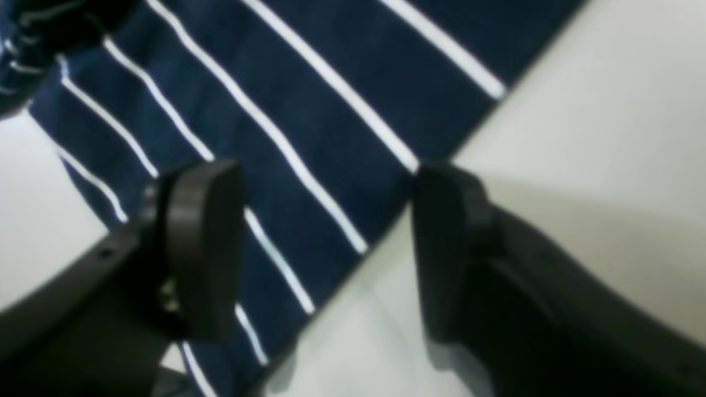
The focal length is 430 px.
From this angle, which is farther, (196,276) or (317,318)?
(317,318)

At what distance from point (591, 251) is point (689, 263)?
0.017 m

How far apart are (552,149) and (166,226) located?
0.085 metres

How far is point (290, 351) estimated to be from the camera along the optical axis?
0.139m

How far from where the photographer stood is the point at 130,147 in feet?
0.597

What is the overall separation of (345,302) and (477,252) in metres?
0.060

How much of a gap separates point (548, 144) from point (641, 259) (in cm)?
3.1

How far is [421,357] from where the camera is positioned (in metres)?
0.117

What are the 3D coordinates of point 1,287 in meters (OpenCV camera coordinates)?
(-0.213, 0.054, 0.243)

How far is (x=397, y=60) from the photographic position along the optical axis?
12.1 centimetres

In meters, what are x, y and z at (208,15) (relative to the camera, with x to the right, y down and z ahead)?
(-0.053, -0.067, 0.157)

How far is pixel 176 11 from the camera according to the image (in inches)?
6.52

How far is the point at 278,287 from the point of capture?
0.461 ft

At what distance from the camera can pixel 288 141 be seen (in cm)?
14.0

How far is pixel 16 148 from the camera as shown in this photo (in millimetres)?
227

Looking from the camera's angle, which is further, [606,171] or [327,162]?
[327,162]

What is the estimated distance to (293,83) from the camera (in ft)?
0.454

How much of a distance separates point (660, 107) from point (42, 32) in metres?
0.235

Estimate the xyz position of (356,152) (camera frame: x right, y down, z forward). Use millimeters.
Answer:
(1, -13, 127)

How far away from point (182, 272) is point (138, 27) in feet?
0.459

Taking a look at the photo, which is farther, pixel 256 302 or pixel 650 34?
pixel 256 302
